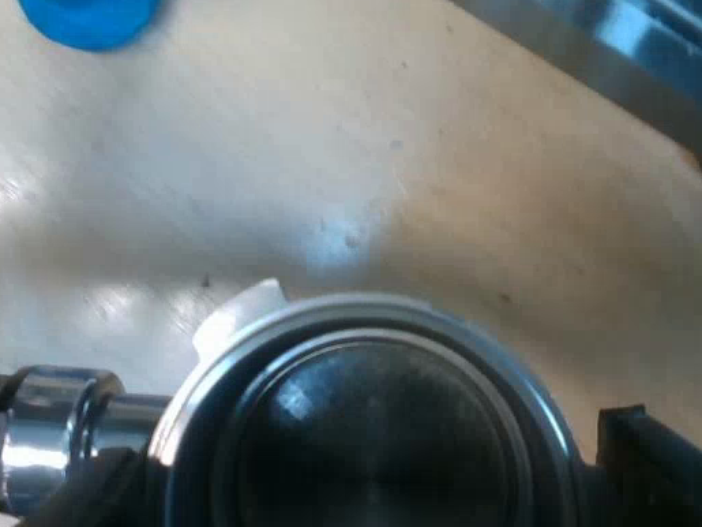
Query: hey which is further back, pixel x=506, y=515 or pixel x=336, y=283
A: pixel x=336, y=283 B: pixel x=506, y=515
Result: A
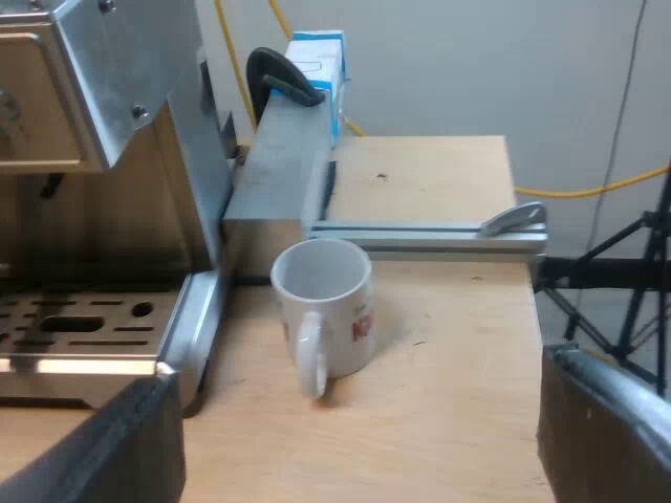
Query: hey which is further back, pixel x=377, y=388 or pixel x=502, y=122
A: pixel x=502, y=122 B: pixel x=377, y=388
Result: A
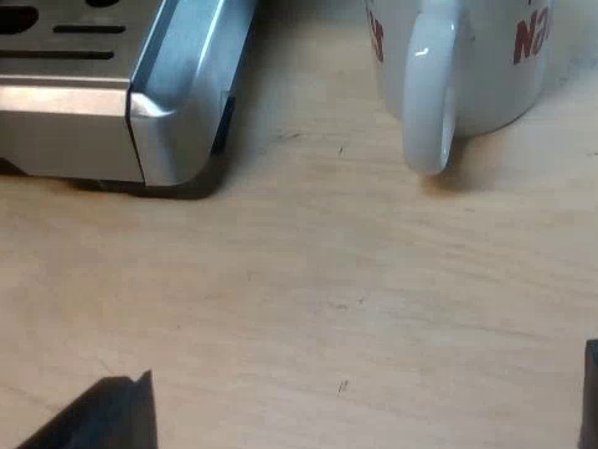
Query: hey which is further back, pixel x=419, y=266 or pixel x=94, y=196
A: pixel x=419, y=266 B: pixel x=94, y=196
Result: B
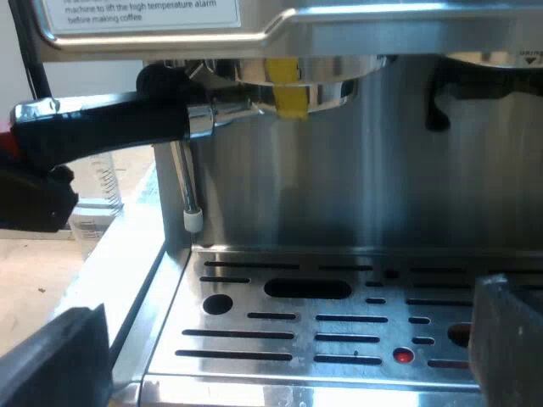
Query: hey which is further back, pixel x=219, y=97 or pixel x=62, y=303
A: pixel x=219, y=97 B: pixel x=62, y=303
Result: B
